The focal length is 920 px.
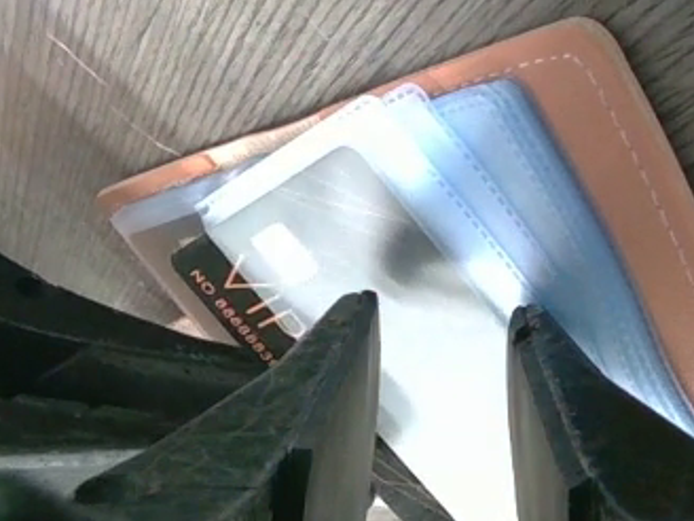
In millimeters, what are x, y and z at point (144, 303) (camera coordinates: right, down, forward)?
(-58, 12, 280)

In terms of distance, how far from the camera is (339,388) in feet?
0.344

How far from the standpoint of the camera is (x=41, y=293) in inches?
7.96

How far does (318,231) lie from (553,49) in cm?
6.1

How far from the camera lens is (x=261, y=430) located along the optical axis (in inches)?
3.64

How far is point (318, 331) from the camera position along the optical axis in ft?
0.418

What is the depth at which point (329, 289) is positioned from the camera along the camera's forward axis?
16.7 centimetres

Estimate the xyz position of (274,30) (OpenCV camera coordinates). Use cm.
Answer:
(-1.1, -3.7, 14.8)

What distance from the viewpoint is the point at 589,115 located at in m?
0.112

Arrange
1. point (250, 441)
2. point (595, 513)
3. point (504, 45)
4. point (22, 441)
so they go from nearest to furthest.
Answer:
point (595, 513) → point (250, 441) → point (504, 45) → point (22, 441)

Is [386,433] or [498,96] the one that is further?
[386,433]

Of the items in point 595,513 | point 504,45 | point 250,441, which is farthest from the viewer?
point 504,45

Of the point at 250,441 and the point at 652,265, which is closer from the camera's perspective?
the point at 250,441

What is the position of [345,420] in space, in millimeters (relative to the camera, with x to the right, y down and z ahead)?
(0, 18, 107)

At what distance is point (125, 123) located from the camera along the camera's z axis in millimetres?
205

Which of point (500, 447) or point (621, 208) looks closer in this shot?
point (621, 208)

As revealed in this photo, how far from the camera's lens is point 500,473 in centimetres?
17.5

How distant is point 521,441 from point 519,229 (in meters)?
0.032

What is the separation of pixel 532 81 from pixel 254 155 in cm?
7.2

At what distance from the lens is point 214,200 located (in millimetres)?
178

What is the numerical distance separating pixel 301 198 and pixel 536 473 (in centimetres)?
7.4

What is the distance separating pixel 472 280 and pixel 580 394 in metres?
0.047
